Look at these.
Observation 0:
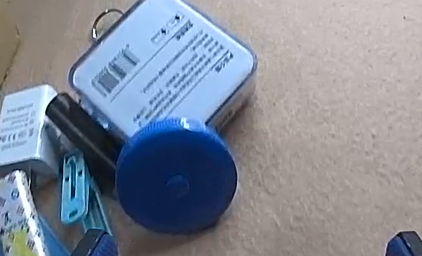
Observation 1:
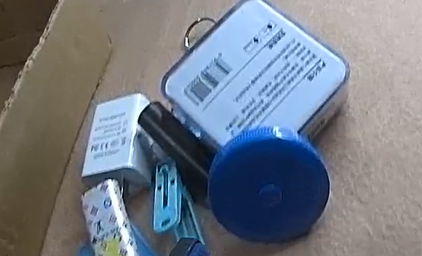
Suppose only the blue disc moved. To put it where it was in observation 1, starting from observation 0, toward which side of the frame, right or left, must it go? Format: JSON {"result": "right"}
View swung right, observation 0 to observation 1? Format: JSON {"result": "no"}
